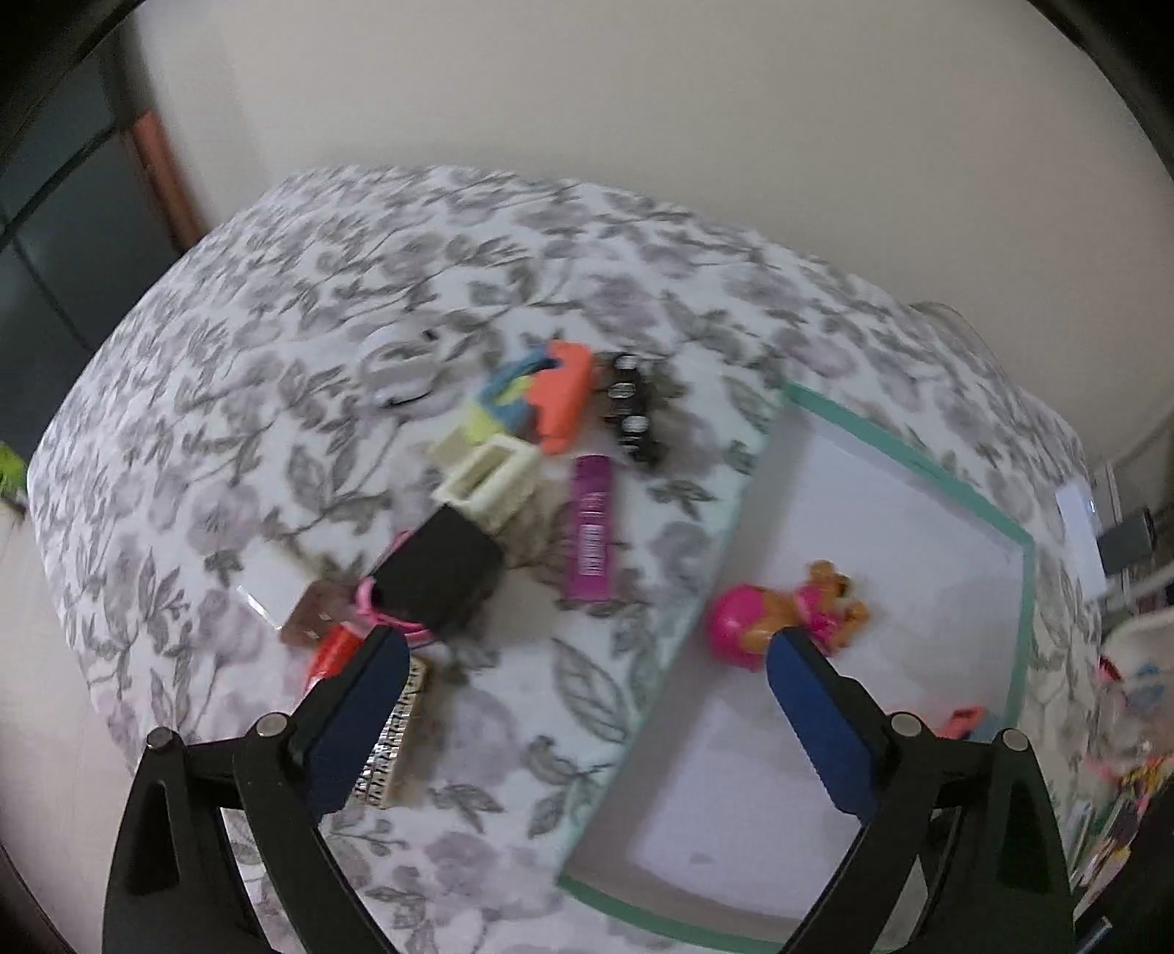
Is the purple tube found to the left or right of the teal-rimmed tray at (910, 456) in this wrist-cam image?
left

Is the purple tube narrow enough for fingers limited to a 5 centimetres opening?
yes

